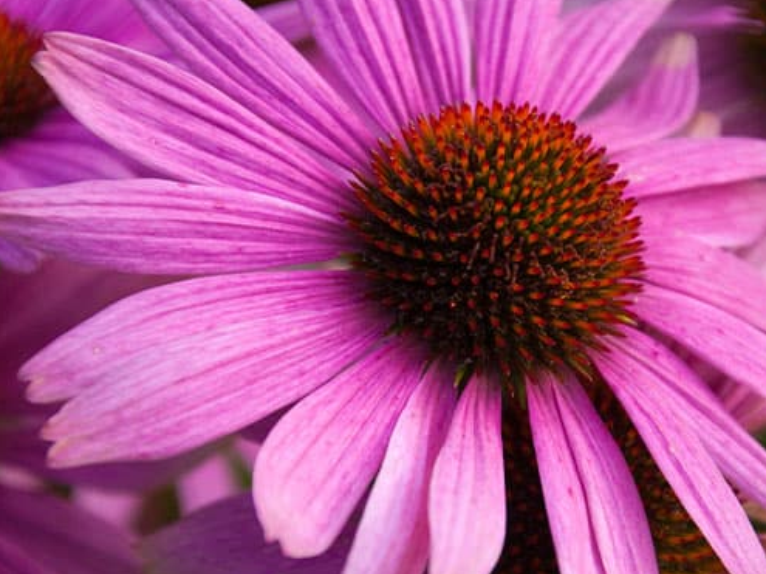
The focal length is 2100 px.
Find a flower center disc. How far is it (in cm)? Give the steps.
Location: (499, 240)
Edge pixels: (375, 157), (629, 321)
Size in pixels = √((629 - 375)² + (321 - 157)²) = 302 px
Actual size ≈ 3.4 cm
Distance from the camera = focal length × actual size / size in pixels = 2100 × 3.4 / 302 = 23.6 cm
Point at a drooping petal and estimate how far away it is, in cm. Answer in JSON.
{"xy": [166, 226], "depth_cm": 21.5}
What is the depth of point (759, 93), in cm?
29.9
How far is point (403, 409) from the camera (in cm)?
22.3
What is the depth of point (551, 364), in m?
0.24
